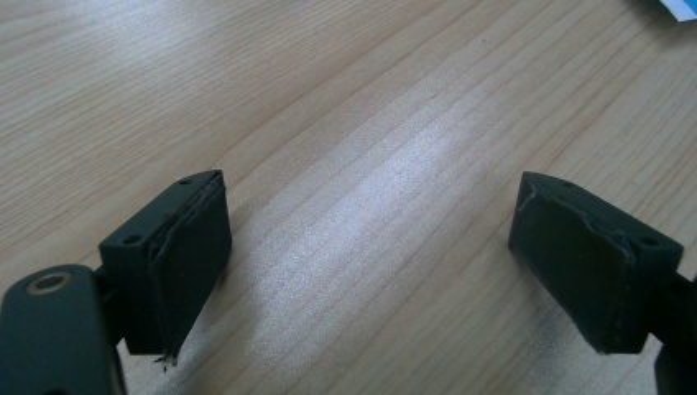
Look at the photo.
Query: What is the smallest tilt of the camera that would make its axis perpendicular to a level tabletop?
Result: 24 deg
